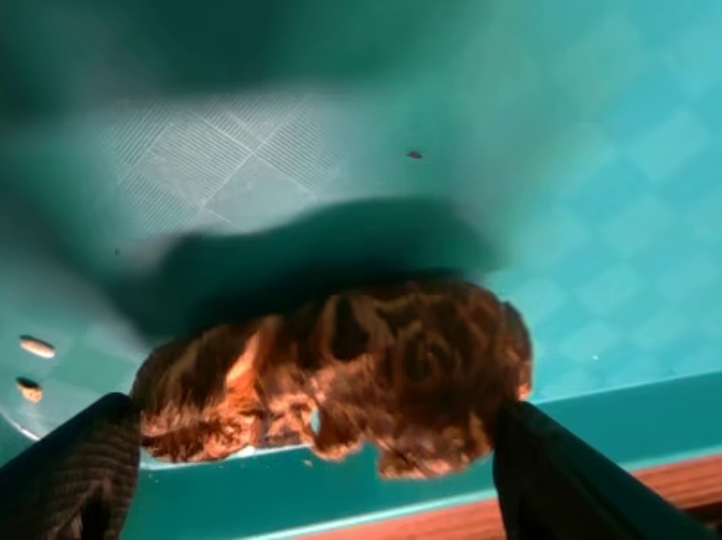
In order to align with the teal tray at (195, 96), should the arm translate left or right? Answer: left
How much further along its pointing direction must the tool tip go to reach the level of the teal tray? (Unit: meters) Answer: 0.009 m
